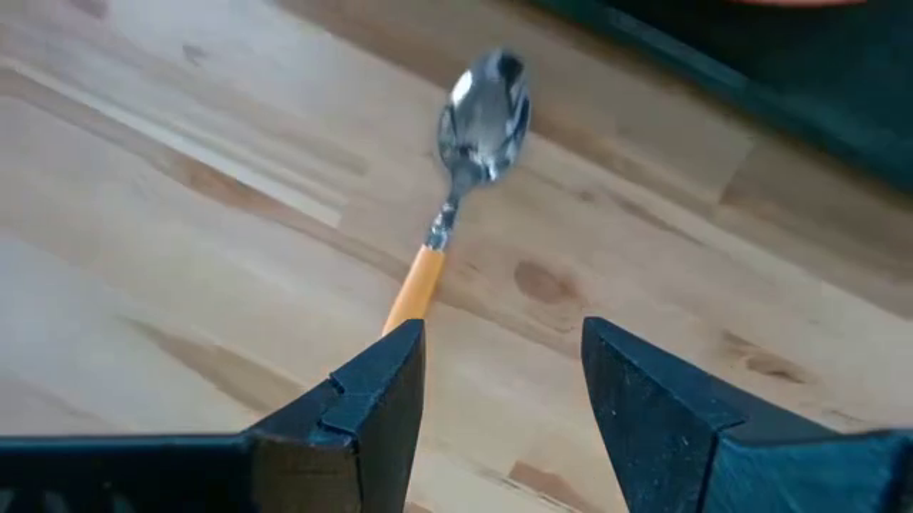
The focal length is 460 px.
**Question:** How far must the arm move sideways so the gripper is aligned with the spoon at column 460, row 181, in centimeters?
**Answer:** left by 1.3 centimeters

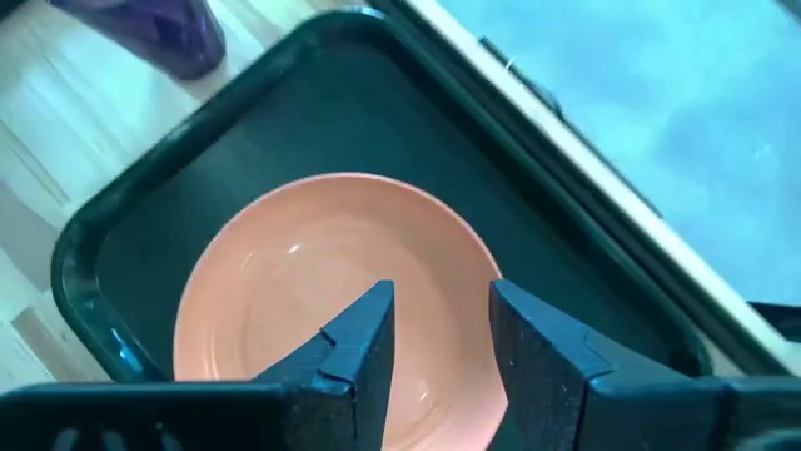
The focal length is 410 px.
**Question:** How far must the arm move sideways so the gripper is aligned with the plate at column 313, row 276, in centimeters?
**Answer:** left by 8.8 centimeters

